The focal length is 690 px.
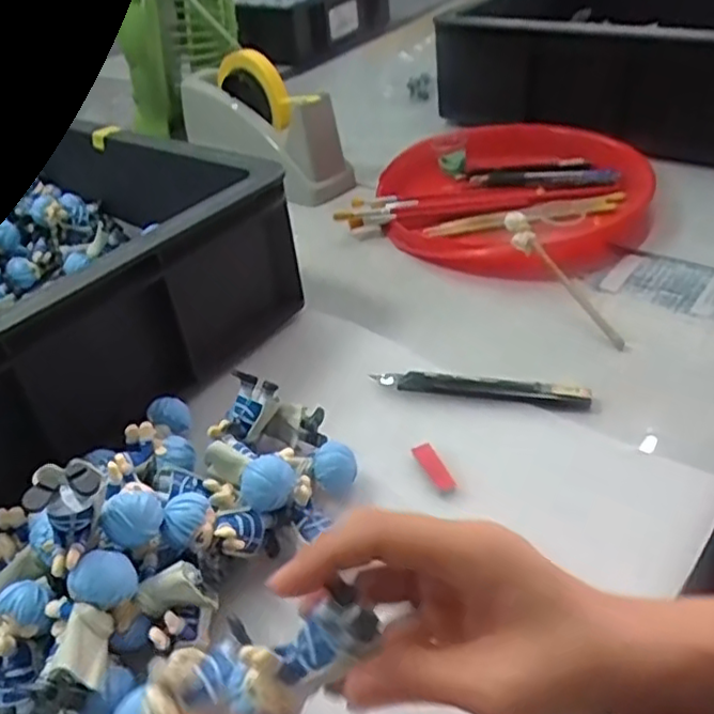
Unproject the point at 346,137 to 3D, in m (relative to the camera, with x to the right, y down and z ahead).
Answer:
(-0.016, -0.349, 1.097)

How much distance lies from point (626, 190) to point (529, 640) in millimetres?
525

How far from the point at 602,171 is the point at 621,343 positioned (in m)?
0.254

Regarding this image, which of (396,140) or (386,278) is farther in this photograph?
(396,140)

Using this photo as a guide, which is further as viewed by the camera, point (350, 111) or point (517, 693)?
point (350, 111)

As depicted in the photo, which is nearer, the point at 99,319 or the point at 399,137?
the point at 99,319

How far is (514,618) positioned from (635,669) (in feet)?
0.138

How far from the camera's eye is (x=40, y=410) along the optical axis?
399mm

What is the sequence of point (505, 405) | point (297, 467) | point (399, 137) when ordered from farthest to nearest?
1. point (399, 137)
2. point (505, 405)
3. point (297, 467)

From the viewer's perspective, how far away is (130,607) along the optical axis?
1.025 ft

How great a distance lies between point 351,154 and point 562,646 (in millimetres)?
981

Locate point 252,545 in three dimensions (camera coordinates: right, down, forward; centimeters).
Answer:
(-5.3, 9.5, 34.9)

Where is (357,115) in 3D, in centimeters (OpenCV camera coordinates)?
(0.1, -36.9, 105.7)

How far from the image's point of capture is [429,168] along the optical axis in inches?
29.47

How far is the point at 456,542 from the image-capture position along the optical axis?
23.4 centimetres

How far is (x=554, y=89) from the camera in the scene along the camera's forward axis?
2.894 feet

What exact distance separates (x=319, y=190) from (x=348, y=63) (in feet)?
1.301

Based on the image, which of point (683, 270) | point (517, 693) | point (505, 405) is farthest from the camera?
point (683, 270)

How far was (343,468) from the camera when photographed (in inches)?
15.29

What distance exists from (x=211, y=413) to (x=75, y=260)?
266mm

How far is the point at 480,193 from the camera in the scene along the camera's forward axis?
0.671m

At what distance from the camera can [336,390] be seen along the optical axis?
1.581 ft

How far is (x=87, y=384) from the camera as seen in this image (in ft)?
1.524
